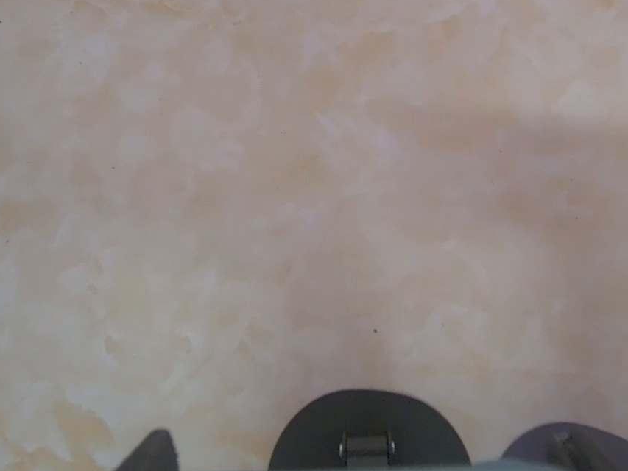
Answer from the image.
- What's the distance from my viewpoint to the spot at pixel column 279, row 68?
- Approx. 238 millimeters.
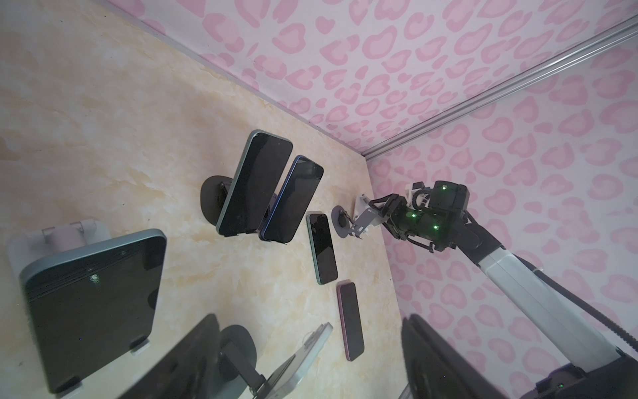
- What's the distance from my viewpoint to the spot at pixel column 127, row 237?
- Approx. 149 millimeters.
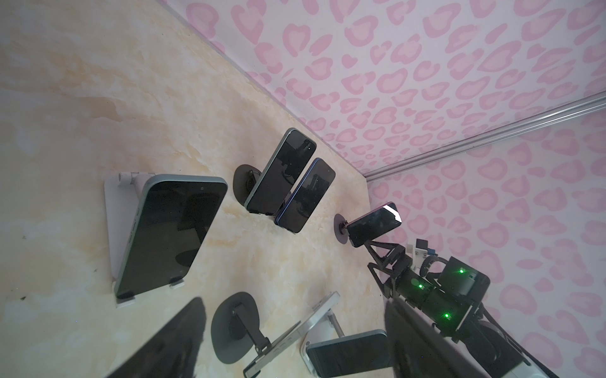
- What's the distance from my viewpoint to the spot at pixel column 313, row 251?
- Approx. 508 millimeters.
